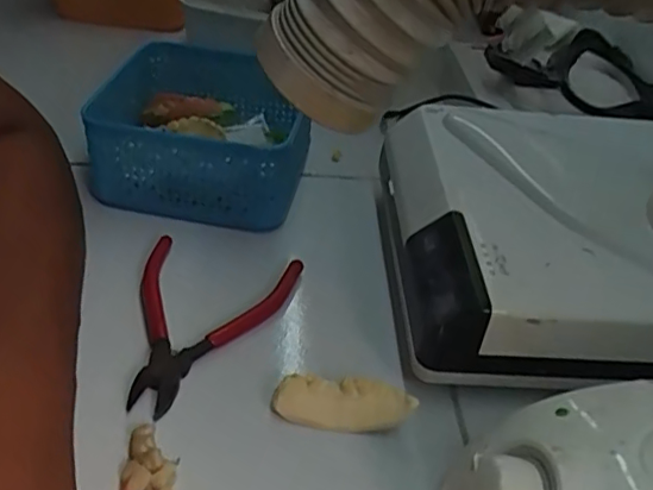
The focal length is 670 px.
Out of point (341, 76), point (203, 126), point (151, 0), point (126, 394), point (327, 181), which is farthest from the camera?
point (151, 0)

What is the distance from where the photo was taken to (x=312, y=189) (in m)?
0.485

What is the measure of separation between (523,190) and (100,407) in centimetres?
23.8

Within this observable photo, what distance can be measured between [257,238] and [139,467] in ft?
0.558

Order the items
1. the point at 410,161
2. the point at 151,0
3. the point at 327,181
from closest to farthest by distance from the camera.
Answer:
1. the point at 410,161
2. the point at 327,181
3. the point at 151,0

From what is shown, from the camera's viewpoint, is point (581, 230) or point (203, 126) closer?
point (581, 230)

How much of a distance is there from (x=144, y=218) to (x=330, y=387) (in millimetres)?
173

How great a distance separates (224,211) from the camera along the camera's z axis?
1.350ft

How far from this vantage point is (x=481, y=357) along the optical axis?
0.309 meters

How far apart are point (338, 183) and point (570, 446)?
0.280m

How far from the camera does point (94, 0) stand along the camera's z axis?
61.8 cm

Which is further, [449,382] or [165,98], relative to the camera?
[165,98]

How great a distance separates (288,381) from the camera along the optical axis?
316mm

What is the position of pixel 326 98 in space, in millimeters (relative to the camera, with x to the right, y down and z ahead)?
(0, -55, 250)

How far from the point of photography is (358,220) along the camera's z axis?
0.474m

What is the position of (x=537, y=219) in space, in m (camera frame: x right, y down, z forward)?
(0.108, -0.013, 0.347)

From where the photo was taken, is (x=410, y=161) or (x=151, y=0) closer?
(x=410, y=161)

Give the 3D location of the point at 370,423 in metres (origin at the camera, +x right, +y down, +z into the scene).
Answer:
(0.020, 0.083, 0.312)

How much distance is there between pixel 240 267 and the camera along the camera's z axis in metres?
0.415

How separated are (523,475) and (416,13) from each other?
165mm

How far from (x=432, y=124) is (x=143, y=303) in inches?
7.72

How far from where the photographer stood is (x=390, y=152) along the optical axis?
0.406 m

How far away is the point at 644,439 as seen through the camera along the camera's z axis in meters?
0.236
